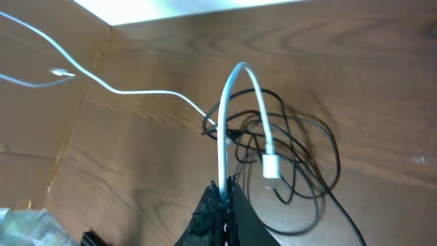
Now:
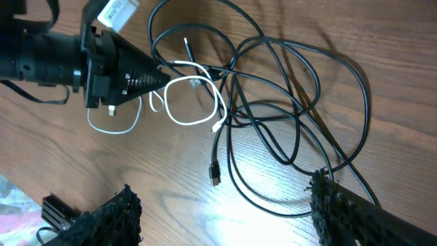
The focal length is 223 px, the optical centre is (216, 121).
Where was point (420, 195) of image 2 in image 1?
[386, 214]
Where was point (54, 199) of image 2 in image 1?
[92, 234]
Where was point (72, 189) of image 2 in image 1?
[111, 224]
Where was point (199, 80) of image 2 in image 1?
[227, 134]
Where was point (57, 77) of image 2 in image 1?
moved
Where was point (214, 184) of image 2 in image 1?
hidden
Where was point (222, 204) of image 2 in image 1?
hidden
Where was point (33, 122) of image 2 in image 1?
[92, 167]
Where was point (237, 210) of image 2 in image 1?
hidden
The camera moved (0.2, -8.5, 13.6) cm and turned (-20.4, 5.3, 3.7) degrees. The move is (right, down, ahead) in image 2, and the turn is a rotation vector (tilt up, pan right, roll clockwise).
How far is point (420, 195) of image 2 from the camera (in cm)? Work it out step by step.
Same point in image 1: (386, 214)
Lens distortion: small
Corrected for the turn = (386, 214) rotated by (20.4, -5.3, -3.7) degrees = (348, 118)
Disparity in y = 118 - 195 = -77 px
Pixels from centre = 118 - 121 = -3 px
Depth = (focal length * move down - pixels from centre * move ahead) / disparity = (223 * (-8.5) - (-3) * 13.6) / (-77) = (-1895.5 - (-40.8)) / (-77) = -1854.7 / (-77) = 24.1 cm
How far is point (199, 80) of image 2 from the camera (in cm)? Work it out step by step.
Same point in image 1: (227, 134)
Lens distortion: small
Corrected for the turn = (227, 134) rotated by (20.4, -5.3, -3.7) degrees = (204, 52)
Disparity in y = 52 - 80 = -28 px
Pixels from centre = 52 - 121 = -69 px
Depth = (focal length * move down - pixels from centre * move ahead) / disparity = (223 * (-8.5) - (-69) * 13.6) / (-28) = (-1895.5 - (-938.4)) / (-28) = -957.1 / (-28) = 34.2 cm
